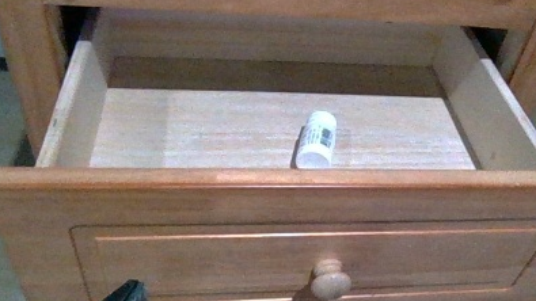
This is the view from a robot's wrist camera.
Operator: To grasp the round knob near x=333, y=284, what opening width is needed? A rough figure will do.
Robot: 22 millimetres
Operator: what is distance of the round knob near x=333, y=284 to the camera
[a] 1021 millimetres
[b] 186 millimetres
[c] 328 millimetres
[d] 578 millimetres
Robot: [c]
